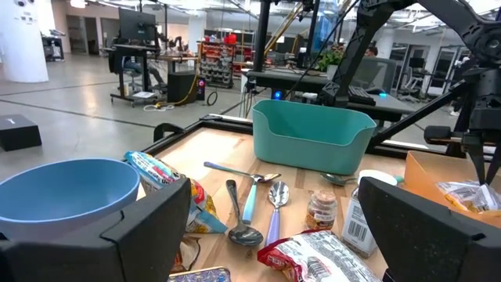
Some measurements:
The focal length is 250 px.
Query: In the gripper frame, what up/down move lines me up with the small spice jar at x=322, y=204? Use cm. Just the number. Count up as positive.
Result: -14.9
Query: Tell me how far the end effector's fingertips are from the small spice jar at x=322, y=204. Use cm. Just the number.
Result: 27.4
